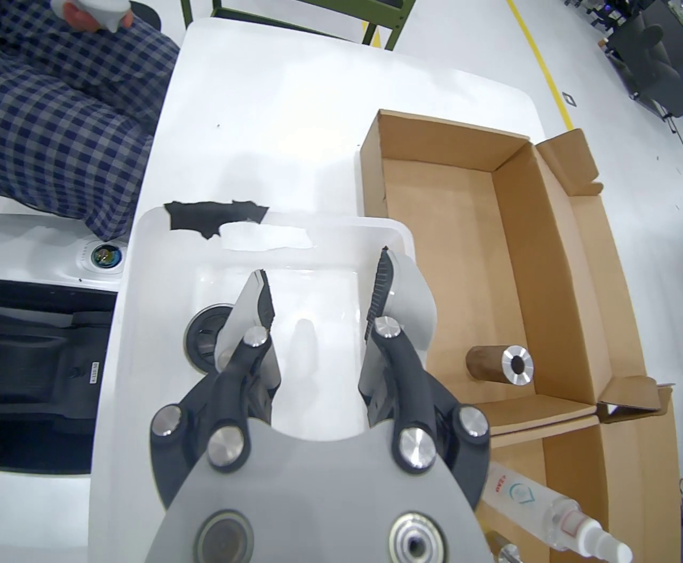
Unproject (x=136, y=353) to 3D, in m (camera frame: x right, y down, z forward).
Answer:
(-0.126, 0.053, 0.160)

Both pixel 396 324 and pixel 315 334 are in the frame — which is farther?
pixel 315 334

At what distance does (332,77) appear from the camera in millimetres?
354

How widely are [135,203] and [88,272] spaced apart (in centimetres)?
16.4

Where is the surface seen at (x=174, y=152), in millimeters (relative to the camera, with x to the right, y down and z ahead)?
(-179, -134, 283)

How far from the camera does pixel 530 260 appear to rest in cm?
30.4

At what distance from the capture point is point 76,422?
443mm

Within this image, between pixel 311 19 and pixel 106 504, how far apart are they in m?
1.744

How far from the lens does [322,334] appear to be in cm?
26.3

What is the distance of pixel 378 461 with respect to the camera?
0.055 m

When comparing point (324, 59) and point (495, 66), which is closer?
point (324, 59)

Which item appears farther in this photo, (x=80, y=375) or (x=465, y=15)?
(x=465, y=15)

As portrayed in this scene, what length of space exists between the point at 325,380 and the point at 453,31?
2.129 meters

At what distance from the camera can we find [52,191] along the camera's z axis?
13.46 inches

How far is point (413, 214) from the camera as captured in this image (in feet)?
1.040

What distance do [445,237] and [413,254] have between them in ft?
0.482

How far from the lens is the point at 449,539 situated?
43 millimetres

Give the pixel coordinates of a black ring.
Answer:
(201, 333)
